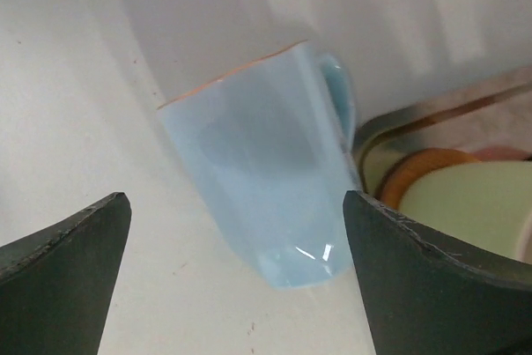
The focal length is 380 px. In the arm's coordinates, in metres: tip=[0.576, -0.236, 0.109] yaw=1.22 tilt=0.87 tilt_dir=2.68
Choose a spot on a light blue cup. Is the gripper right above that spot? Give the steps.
Light blue cup: pixel (260, 128)
Where the gripper would land: (225, 190)
Offset right in the picture ~ 0.014 m
Offset up in the picture ~ 0.031 m
Picture right, in the arm's axes = (cos(yaw), sin(yaw)) = (cos(1.22), sin(1.22)) = (0.344, 0.939)
Picture up, in the arm's axes = (-sin(yaw), cos(yaw)) = (-0.939, 0.344)
Move = offset right * picture right + offset up * picture up = 0.014 * (0.344, 0.939) + 0.031 * (-0.939, 0.344) = (-0.024, 0.024) m
New position = tip + move = (0.576, -0.236) + (-0.024, 0.024) = (0.552, -0.212) m
Length of the move = sqrt((-0.024)**2 + 0.024**2) = 0.034 m
Lined up (within 0.02 m)? 0.034 >= 0.02, so no
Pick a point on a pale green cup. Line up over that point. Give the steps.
Pale green cup: pixel (525, 209)
Where the gripper would land: (225, 190)
Offset right in the picture ~ 0.114 m
Offset up in the picture ~ -0.003 m
Picture right, in the arm's axes = (cos(yaw), sin(yaw)) = (cos(1.22), sin(1.22)) = (0.344, 0.939)
Picture up, in the arm's axes = (-sin(yaw), cos(yaw)) = (-0.939, 0.344)
Move = offset right * picture right + offset up * picture up = 0.114 * (0.344, 0.939) + (-0.003) * (-0.939, 0.344) = (0.042, 0.106) m
New position = tip + move = (0.576, -0.236) + (0.042, 0.106) = (0.618, -0.130) m
Length of the move = sqrt(0.042**2 + 0.106**2) = 0.114 m
Lined up to begin with (within 0.02 m)? 0.114 >= 0.02, so no
